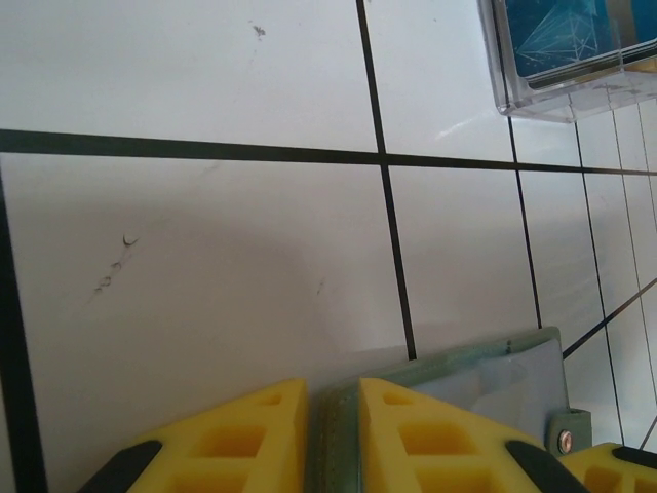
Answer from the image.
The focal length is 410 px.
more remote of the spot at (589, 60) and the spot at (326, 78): The spot at (589, 60).
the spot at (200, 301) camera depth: 3.4 inches.
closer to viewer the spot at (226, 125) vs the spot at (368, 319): The spot at (226, 125).
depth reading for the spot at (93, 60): 3.0 inches.
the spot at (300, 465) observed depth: 3.3 inches.
